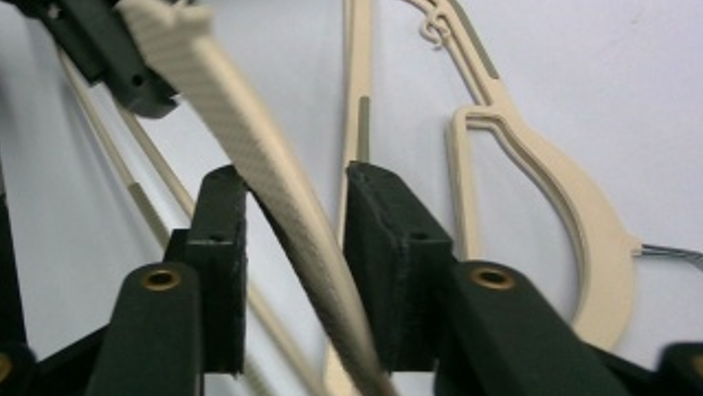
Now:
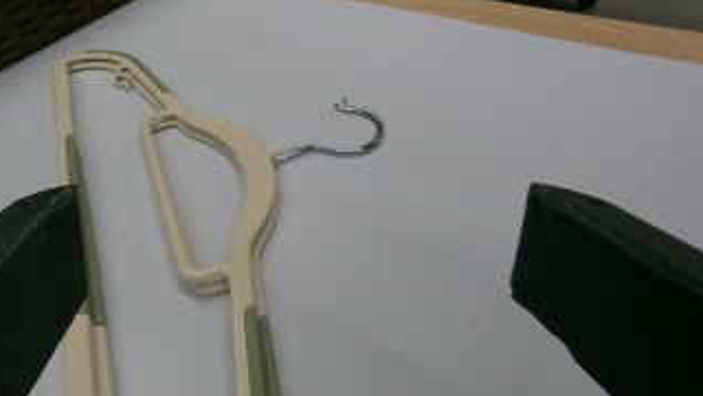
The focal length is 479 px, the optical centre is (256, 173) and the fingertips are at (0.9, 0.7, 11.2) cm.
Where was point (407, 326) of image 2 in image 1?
out of view
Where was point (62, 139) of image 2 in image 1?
[355, 99]
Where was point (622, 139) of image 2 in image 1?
out of view
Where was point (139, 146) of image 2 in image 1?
[442, 142]
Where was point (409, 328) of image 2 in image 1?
out of view
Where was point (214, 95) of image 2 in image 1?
[555, 104]
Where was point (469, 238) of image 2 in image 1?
out of view
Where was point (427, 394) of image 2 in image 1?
out of view
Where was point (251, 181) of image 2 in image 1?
[597, 273]
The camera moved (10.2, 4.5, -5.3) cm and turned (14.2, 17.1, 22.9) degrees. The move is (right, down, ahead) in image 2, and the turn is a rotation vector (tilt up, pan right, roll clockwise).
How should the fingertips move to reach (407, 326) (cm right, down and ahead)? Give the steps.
In image 1: out of view, so can't triangulate
Depth ≈ 21.1 cm
Right of the camera = (x − centre x) × depth / focal length = (407 − 256) × 21.1 / 479 = 6.7 cm
Down from the camera = (y − centre y) × depth / focal length = (326 − 173) × 21.1 / 479 = 6.7 cm
From the fingertips = (right, down, depth) − fingertips = (6.7, 6.7, 21.1) − (0.9, 0.7, 11.2) = (5.8, 6.0, 9.9) cm
Between the fingers? no
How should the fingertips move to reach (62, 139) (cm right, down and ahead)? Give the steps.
In image 1: (355, 99)
Lens distortion: small
With the camera's turn undone = (355, 99) rotated by (-14.2, -17.1, -22.9) degrees = (201, 213)
Parallax in x = 201 − 62 = 139 px
Pixels from centre = 201 − 256 = -55 px
Depth = (focal length × move right − pixels from centre × move ahead) / parallax = (479 × 10.2 − (-55) × (-5.3)) / 139 = (4885.8 − 291.5) / 139 = 4594.3 / 139 = 33.1 cm
Right of the camera = (x − centre x) × depth / focal length = (62 − 256) × 33.1 / 479 = -13.4 cm
Down from the camera = (y − centre y) × depth / focal length = (139 − 173) × 33.1 / 479 = -2.3 cm
From the fingertips = (right, down, depth) − fingertips = (-13.4, -2.3, 33.1) − (0.9, 0.7, 11.2) = (-14.3, -3.0, 21.9) cm
Between the fingers? no
